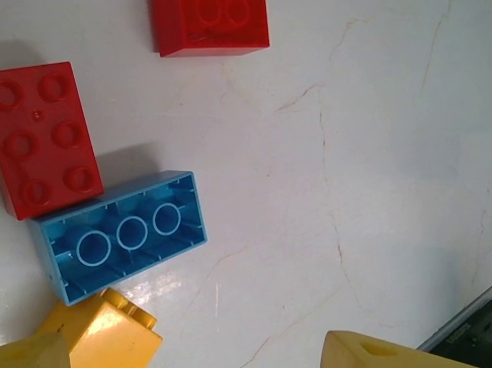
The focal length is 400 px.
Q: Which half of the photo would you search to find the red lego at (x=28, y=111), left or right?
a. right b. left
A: b.
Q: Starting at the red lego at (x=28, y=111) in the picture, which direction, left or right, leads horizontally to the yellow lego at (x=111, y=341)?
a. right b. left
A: a.
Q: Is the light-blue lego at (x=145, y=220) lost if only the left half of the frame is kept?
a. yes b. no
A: b.
